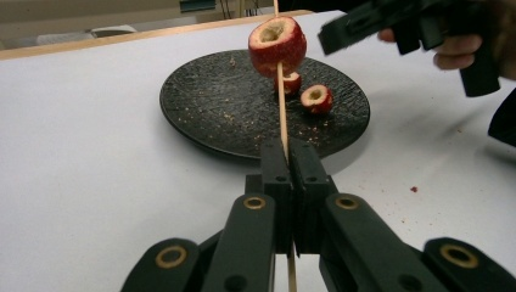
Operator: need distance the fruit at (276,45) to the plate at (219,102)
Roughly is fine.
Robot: 12 centimetres
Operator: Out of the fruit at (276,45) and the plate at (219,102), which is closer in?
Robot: the fruit
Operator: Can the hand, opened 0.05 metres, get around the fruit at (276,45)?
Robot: yes
